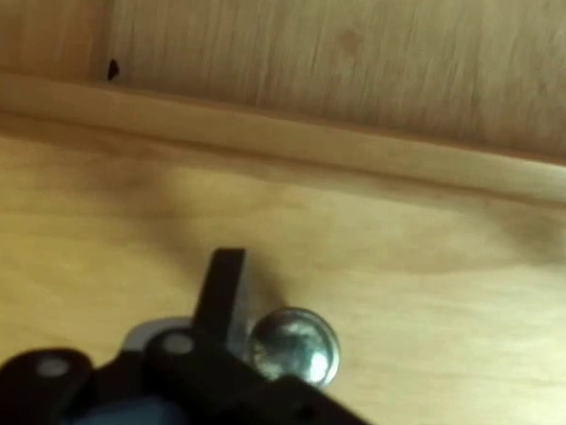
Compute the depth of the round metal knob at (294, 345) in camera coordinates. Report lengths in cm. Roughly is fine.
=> That's 16 cm.
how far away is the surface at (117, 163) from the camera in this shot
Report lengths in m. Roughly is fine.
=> Its depth is about 0.16 m.
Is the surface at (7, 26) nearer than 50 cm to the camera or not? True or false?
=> True
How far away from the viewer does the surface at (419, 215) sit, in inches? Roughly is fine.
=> It's about 7 in away.
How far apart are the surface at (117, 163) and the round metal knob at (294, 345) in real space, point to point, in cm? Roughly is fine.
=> roughly 6 cm
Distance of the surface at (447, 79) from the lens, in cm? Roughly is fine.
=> The depth is 31 cm.
